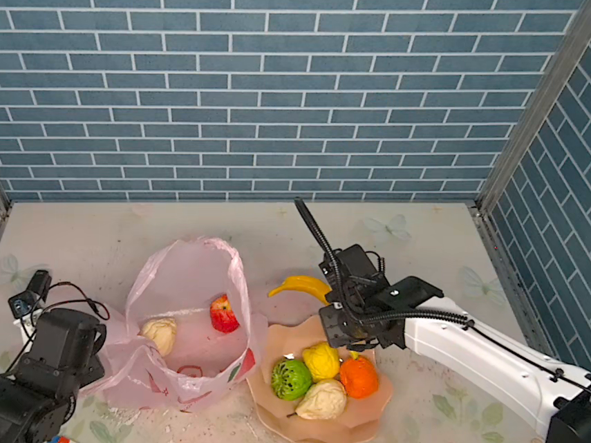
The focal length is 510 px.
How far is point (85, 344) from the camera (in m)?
0.574
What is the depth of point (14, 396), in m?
0.505
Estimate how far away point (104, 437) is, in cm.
87.7
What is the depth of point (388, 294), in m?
0.629
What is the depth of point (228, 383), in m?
0.751
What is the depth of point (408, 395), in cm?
92.6
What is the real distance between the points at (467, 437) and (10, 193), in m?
1.122
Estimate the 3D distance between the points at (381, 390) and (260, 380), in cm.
20.9
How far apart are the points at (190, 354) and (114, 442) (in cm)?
20.4
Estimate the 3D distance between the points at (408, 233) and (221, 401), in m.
0.600
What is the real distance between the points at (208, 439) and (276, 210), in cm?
56.7
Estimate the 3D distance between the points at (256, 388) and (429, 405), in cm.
31.9
